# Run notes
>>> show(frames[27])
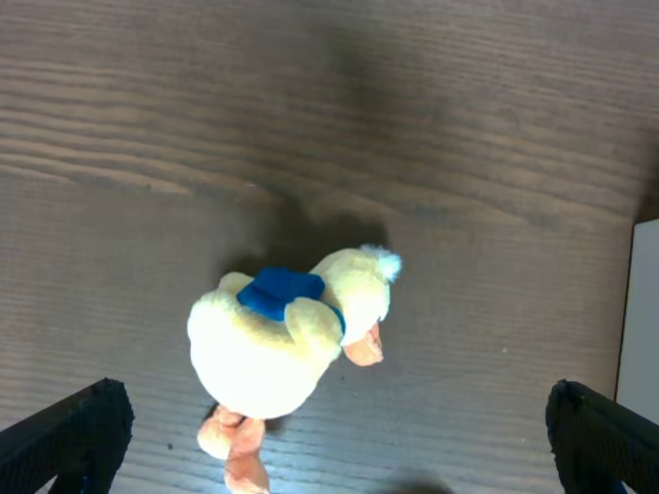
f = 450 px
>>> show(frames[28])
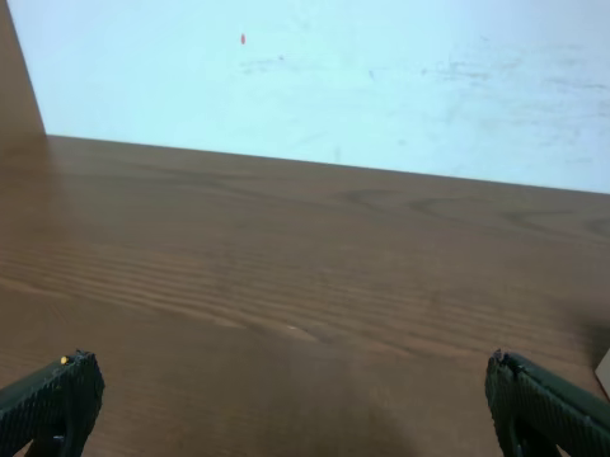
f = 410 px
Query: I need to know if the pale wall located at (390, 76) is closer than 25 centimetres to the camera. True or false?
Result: false
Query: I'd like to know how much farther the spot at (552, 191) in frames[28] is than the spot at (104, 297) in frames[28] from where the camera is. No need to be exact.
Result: 23 centimetres
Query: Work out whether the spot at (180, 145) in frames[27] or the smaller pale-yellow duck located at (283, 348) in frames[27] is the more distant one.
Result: the spot at (180, 145) in frames[27]
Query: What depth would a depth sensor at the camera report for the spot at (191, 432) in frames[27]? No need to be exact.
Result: 27 centimetres
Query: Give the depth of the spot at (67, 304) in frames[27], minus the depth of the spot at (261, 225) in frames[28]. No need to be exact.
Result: -19 centimetres
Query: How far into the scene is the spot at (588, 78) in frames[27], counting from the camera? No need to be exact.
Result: 31 centimetres
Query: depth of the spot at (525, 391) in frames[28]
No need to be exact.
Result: 9 centimetres
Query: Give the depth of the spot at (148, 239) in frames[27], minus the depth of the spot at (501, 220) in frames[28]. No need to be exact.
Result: -22 centimetres
